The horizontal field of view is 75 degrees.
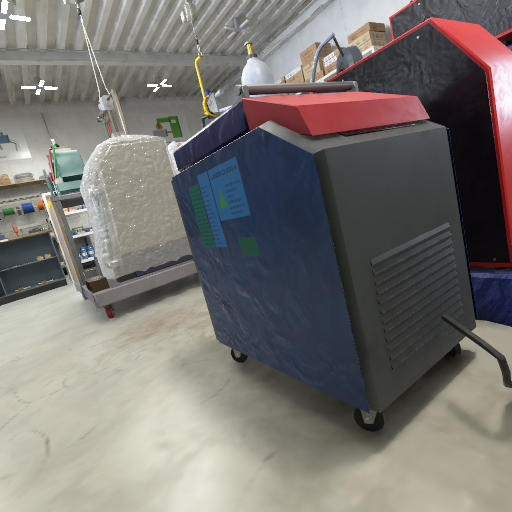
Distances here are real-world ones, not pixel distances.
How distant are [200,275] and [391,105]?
2.449 ft

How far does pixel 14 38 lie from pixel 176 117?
4066 mm

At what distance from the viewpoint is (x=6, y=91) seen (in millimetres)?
6260

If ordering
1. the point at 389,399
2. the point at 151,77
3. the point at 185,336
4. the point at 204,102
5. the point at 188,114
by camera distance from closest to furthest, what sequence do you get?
1. the point at 389,399
2. the point at 185,336
3. the point at 204,102
4. the point at 151,77
5. the point at 188,114

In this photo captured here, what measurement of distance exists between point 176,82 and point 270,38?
2.44 m

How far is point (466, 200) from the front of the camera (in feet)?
3.40

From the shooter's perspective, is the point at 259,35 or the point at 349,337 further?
the point at 259,35

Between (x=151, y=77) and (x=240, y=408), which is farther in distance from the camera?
(x=151, y=77)

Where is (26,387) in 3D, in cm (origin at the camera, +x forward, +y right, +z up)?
(147.9, -102.0, -58.4)

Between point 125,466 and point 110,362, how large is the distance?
0.78m

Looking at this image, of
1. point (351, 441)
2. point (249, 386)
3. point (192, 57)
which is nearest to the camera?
point (351, 441)

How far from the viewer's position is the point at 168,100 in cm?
855.0

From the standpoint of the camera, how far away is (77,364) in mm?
1602

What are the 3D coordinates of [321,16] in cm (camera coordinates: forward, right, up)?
(585.0, 115.1, 421.0)

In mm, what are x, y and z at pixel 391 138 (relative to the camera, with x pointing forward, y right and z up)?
(673, 274, 238)

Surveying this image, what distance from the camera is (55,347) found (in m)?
1.98

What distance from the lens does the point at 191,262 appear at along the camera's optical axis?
2.58 metres

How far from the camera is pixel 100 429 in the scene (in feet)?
3.29

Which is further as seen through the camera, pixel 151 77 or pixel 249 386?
pixel 151 77

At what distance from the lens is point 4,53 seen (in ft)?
16.30

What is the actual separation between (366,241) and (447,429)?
16.78 inches

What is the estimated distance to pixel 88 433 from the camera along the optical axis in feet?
3.27

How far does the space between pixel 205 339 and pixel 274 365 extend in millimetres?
669
